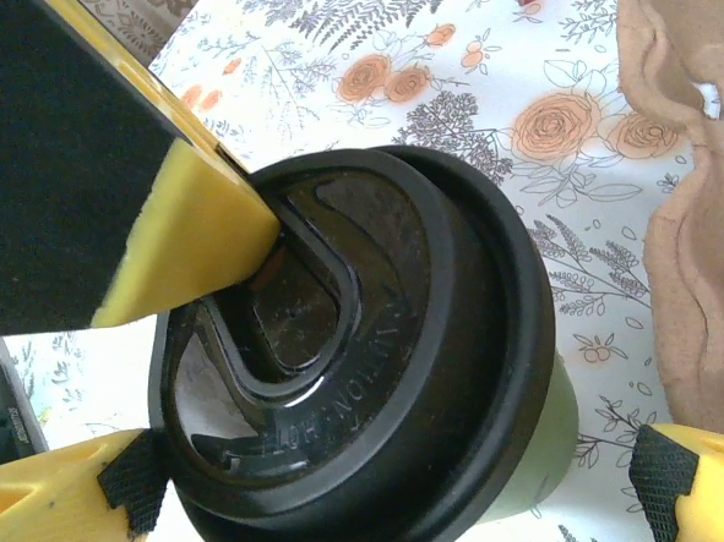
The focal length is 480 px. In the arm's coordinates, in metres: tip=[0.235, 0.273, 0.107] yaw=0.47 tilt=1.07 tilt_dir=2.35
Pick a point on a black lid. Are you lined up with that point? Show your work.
Black lid: at (347, 400)
Spot straight below the gripper: (401, 450)
Offset right in the picture ≈ 0.001 m
Offset up in the picture ≈ 0.005 m
Picture right, in the arm's axes = (cos(yaw), sin(yaw)) = (cos(0.47), sin(0.47)) = (0.892, 0.453)
Picture up, in the arm's axes = (-sin(yaw), cos(yaw)) = (-0.453, 0.892)
Move = offset right * picture right + offset up * picture up = 0.001 * (0.892, 0.453) + 0.005 * (-0.453, 0.892) = (-0.001, 0.005) m
Target = tip + move = (0.235, 0.273) + (-0.001, 0.005) = (0.234, 0.278) m
Length of the move = sqrt((-0.001)^2 + 0.005^2) = 0.005 m
Lined up (within 0.02 m)? 0.005 < 0.02, so yes
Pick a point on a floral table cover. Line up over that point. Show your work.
Floral table cover: at (289, 64)
Spot straight below the gripper: (401, 450)
Offset right in the picture ≈ -0.139 m
Offset up in the picture ≈ 0.321 m
Picture right, in the arm's axes = (cos(yaw), sin(yaw)) = (cos(0.47), sin(0.47)) = (0.892, 0.453)
Picture up, in the arm's axes = (-sin(yaw), cos(yaw)) = (-0.453, 0.892)
Move = offset right * picture right + offset up * picture up = -0.139 * (0.892, 0.453) + 0.321 * (-0.453, 0.892) = (-0.269, 0.223) m
Target = tip + move = (0.235, 0.273) + (-0.269, 0.223) = (-0.034, 0.496) m
Length of the move = sqrt((-0.269)^2 + 0.223^2) = 0.349 m
Lined up before moving (within 0.02 m)? 0.349 >= 0.02, so no
